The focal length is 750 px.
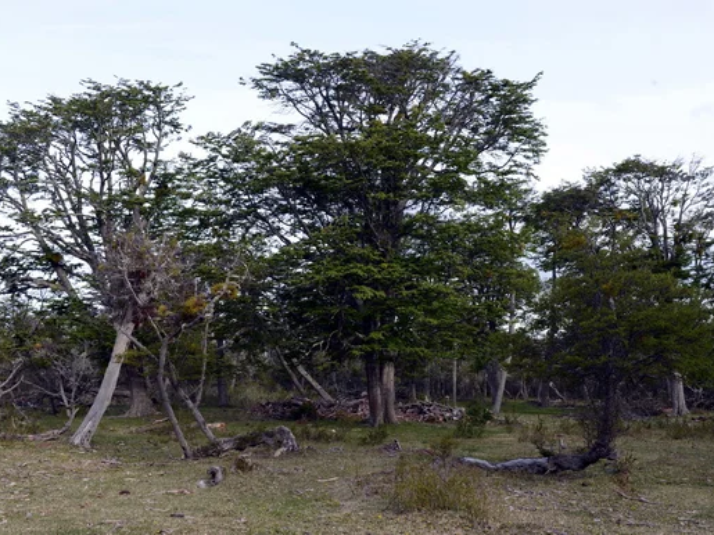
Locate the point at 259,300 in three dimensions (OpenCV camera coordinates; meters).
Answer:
(-2.84, 0.95, 21.98)

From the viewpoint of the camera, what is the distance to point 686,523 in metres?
8.68

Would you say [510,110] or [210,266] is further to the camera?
[510,110]

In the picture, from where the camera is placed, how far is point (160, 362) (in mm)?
14068

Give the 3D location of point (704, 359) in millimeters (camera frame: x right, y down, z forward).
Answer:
(5643, 1495, 12071)

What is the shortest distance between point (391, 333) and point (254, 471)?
9.96 meters

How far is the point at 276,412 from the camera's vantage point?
90.0 feet

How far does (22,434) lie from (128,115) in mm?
13496

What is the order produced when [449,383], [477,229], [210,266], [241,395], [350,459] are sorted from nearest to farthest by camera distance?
[350,459] → [210,266] → [477,229] → [241,395] → [449,383]

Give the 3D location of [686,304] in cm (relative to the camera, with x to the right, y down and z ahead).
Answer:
(547, 61, 1235)

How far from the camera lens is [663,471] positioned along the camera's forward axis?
12687mm

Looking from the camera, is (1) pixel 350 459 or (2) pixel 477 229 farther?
(2) pixel 477 229

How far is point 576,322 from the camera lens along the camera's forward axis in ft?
40.5

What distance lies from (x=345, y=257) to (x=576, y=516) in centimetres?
1317

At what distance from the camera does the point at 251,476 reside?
39.5ft

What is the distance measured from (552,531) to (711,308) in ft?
22.7

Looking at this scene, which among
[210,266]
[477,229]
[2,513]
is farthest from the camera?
[477,229]

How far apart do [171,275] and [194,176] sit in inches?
447

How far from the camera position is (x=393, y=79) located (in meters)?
23.5

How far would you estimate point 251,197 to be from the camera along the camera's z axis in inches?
944

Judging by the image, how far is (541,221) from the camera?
35226mm

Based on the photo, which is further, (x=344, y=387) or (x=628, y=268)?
(x=344, y=387)

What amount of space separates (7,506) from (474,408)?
608 inches
